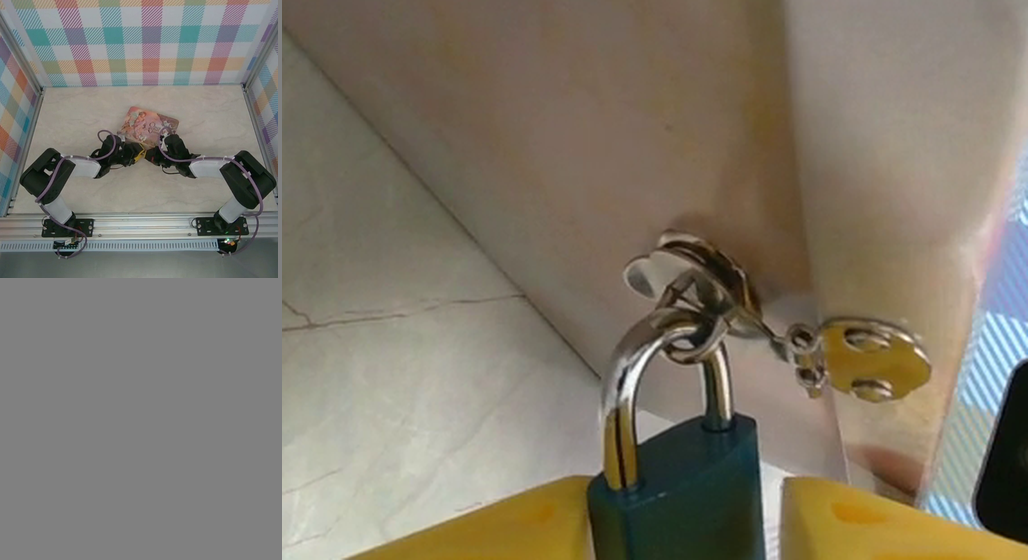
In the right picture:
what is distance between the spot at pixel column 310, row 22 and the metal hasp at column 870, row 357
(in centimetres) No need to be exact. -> 8 cm
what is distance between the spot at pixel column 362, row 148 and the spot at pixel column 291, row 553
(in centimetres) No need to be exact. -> 7 cm
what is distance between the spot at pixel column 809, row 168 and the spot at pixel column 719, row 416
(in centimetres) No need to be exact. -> 4 cm
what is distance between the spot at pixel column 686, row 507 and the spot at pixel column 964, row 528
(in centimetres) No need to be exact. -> 3 cm
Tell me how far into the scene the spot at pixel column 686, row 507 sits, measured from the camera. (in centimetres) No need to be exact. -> 8 cm
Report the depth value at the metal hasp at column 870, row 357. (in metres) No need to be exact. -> 0.08 m
